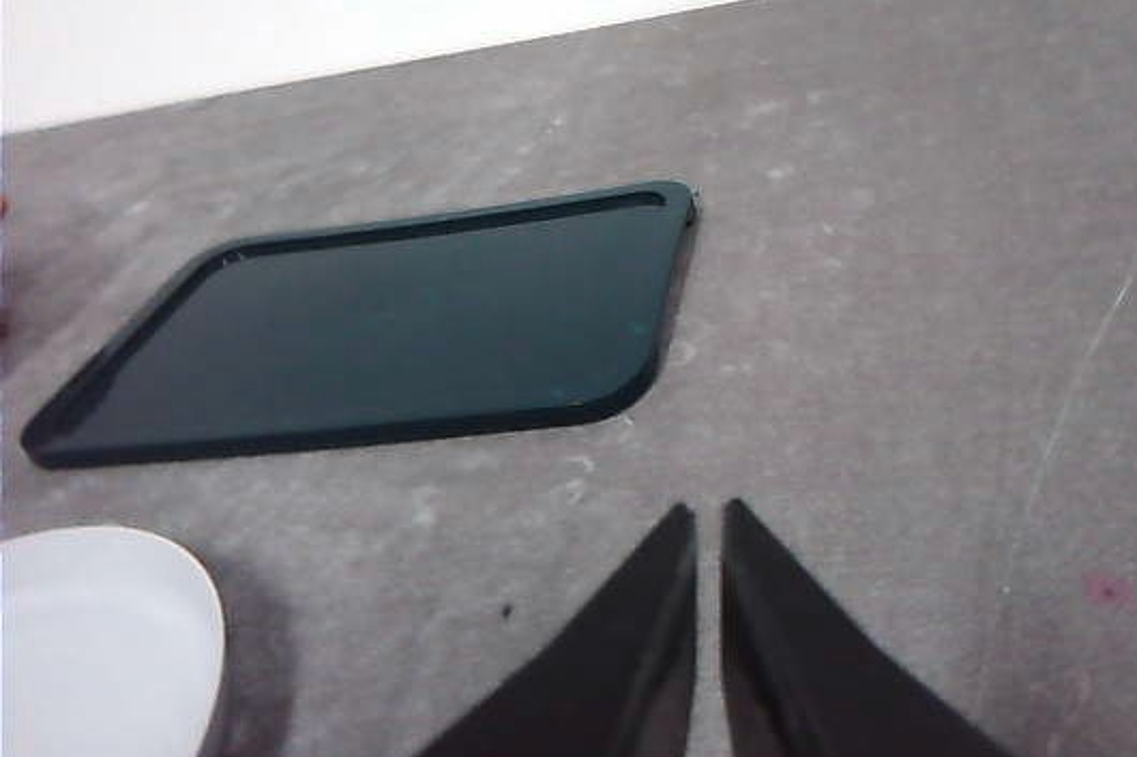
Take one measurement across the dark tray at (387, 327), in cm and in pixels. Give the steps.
Actual span: about 27.1 cm
Edges: (67, 381), (679, 294)
Span in pixels = sqrt((679 - 67)^2 + (381 - 294)^2) = 618 px
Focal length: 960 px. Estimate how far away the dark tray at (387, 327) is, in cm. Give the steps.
Distance from the camera = focal length * actual span / span in pixels = 960 * 27.1 / 618 = 42.1 cm
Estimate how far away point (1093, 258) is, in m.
0.353
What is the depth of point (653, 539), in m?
0.110
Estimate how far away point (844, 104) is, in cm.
51.4
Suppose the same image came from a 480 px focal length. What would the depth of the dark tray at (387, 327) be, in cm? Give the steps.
Distance from the camera = focal length * actual span / span in pixels = 480 * 27.1 / 618 = 21.0 cm
